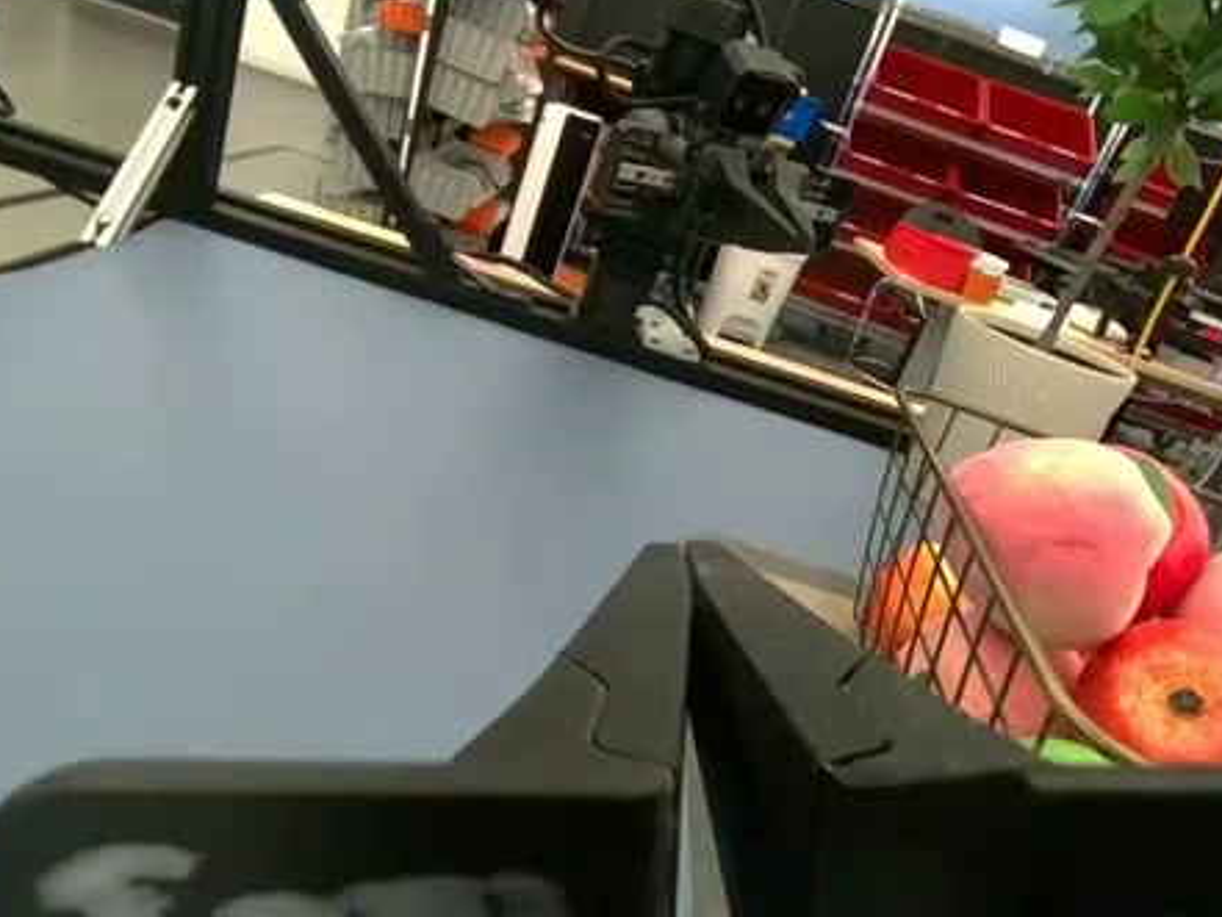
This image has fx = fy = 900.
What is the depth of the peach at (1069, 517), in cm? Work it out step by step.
True span ≈ 7.1 cm
Opposite edges: (1028, 439), (1126, 625)
Span in the image = sqrt((1126 - 1028)^2 + (625 - 439)^2) = 210 px
Distance from the camera = focal length * true span / span in the image = 900 * 7.1 / 210 = 30.4 cm
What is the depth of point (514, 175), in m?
2.909
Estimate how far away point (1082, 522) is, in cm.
29.7
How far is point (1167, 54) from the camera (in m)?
0.529
